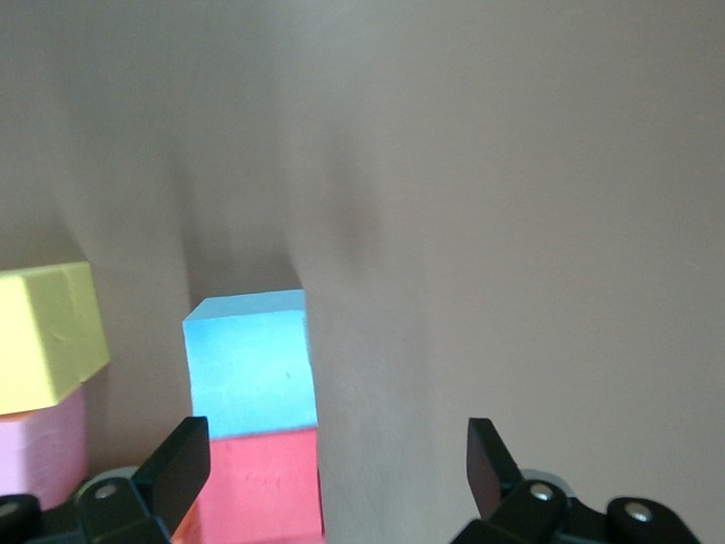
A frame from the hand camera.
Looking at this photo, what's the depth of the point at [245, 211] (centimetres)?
26.1
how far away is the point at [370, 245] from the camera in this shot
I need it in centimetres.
27.5
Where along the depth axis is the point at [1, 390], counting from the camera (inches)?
7.6
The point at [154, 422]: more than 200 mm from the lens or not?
yes
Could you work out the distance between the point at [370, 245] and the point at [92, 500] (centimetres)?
20.0
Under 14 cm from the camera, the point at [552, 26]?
no
